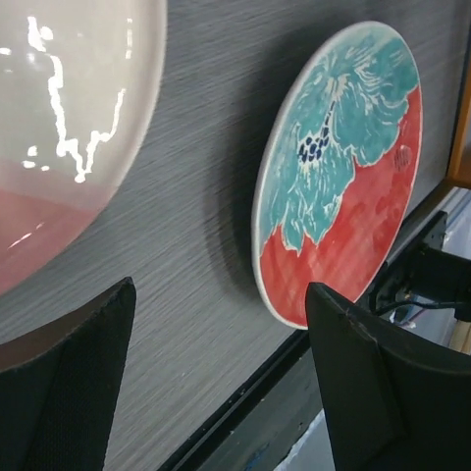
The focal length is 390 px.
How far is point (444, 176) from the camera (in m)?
0.504
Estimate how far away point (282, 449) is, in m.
0.382
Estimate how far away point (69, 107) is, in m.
0.145
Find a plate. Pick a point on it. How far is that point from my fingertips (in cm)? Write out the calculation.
Where the fingertips would meet: at (222, 285), depth ~ 14.9 cm
Plate: at (340, 162), depth ~ 28.6 cm
Forward = object depth - fingertip depth = 28.6 - 14.9 = 13.7 cm
Right of the fingertips ~ 8.5 cm
Down from the fingertips ~ -7.4 cm
Distance = sqrt(forward**2 + right**2 + down**2) = sqrt(13.7**2 + 8.5**2 + (-7.4)**2) = 17.7 cm
